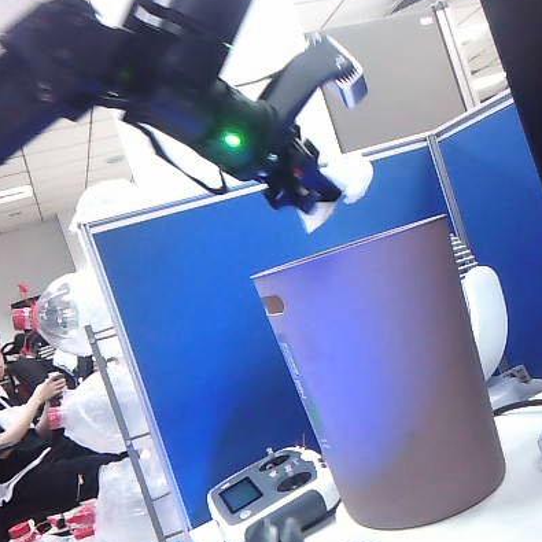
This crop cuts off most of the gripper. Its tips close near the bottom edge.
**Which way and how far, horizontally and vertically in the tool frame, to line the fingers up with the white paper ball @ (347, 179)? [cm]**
right 1.1 centimeters, down 11.5 centimeters

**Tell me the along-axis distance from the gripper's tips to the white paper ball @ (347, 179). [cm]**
42.7 centimeters

